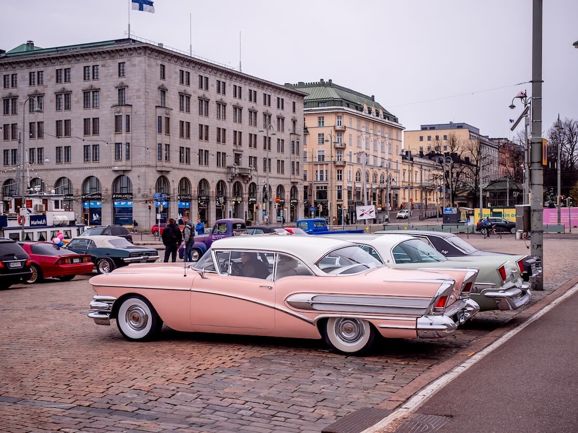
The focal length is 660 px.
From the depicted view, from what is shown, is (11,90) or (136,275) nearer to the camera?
(136,275)

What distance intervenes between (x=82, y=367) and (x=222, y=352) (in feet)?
5.88

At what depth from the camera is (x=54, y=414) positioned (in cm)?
611

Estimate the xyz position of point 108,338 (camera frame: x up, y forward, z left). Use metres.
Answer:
(-1.85, 10.01, 2.73)

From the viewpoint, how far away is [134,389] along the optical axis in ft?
22.7

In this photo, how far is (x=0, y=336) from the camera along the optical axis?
1031 cm

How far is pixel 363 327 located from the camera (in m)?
8.37

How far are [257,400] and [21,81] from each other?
7574 cm

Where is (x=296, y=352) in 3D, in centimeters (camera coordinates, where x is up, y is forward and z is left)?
(-181, 881, -9)

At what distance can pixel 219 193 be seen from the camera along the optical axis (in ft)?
260

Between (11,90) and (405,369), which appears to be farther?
(11,90)

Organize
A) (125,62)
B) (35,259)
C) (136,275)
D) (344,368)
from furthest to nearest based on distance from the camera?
(125,62), (35,259), (136,275), (344,368)

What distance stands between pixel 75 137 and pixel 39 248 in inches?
2118

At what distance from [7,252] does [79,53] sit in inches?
2260

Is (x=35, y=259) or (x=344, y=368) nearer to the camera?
(x=344, y=368)

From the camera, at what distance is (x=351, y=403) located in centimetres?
641

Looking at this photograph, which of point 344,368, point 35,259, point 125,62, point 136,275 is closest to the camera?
point 344,368

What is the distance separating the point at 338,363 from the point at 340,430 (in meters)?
2.60

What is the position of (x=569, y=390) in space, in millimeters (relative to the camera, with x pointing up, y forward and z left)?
(-1745, 6617, -2809)

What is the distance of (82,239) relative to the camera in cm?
2414

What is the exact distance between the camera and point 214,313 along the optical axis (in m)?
9.05

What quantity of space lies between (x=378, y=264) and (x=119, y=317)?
3.87 metres

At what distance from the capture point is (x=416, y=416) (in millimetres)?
5855
